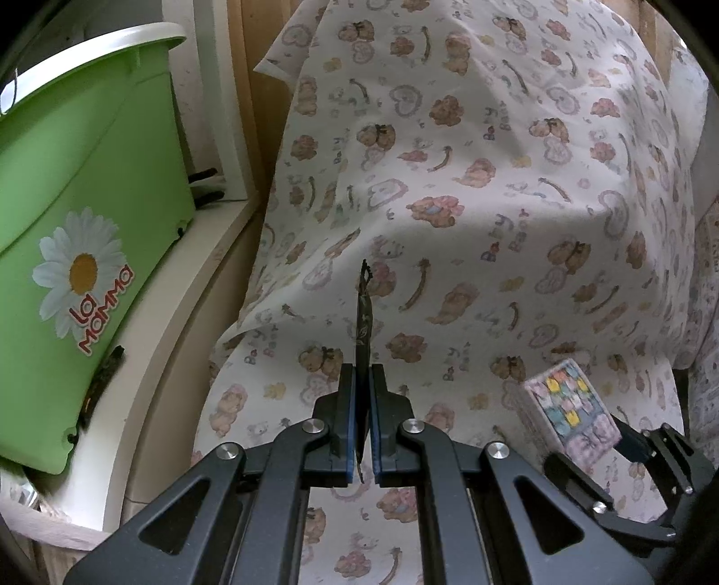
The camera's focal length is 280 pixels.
what's the gap in depth from the dark wrapper at (362, 325) to the point at (451, 337)
(Unit: cm) Answer in JSON.
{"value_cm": 10.5}

How far into the scene is the point at (247, 462), counting from the camera (cm)? Answer in JSON.
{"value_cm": 6.2}

What's the length of the vector from the point at (200, 88) to the dark wrapper at (362, 325) (cm)? Answer in JSON.
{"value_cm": 35.9}

What distance separates the point at (179, 129) from the camera (cm)? Answer in JSON.
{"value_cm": 28.1}

